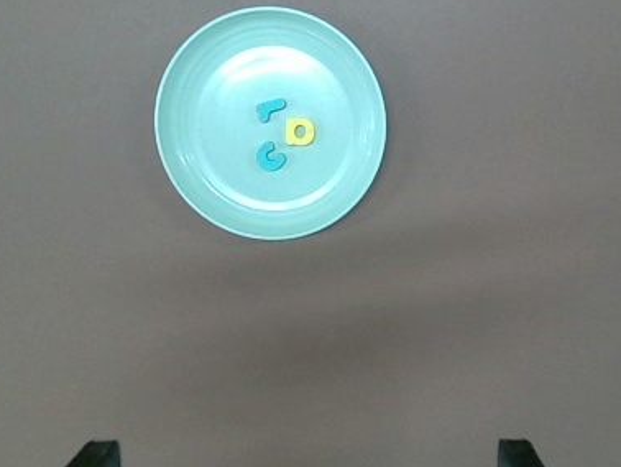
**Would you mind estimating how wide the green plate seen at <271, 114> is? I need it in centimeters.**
I'd say 19.6 cm.

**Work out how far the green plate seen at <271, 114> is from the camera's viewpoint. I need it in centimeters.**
The depth is 55.9 cm.

